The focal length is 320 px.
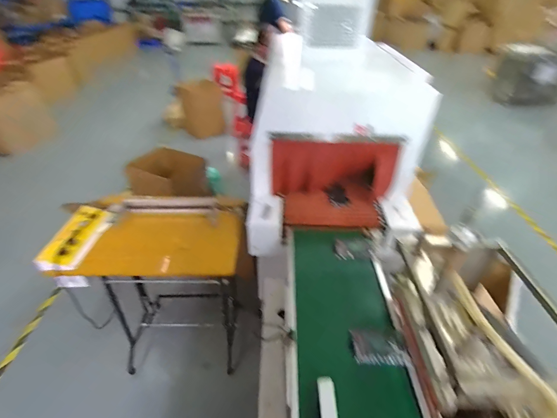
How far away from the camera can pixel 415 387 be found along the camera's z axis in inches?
28.21

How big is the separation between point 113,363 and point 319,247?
1.094 m

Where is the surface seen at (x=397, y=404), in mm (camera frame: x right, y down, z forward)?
(262, 430, 695)

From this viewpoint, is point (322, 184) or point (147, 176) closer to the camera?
point (322, 184)

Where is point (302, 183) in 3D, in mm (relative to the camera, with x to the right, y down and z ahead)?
(96, -103, 1277)

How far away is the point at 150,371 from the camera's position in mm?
1499

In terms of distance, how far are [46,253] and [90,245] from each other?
140 millimetres

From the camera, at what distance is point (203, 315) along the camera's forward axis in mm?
1607

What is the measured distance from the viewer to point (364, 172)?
1221 mm

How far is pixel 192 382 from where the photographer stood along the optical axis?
4.917 ft

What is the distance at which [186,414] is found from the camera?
4.732ft

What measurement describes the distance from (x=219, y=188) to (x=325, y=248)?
4.627ft

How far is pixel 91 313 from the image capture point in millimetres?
1408

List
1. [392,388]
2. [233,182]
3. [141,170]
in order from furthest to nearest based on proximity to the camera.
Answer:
[233,182], [141,170], [392,388]

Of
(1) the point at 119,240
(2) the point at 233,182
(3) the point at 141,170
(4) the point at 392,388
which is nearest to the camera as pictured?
(4) the point at 392,388

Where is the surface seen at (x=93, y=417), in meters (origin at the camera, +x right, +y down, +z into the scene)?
(-0.797, 0.900, 1.376)

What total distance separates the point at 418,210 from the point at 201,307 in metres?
1.221

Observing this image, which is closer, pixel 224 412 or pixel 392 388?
pixel 392 388

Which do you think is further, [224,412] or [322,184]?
[224,412]

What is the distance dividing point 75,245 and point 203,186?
1.142 m

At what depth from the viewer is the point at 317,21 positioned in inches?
53.10

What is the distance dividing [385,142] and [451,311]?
680 millimetres

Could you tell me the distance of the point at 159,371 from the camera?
1.506m
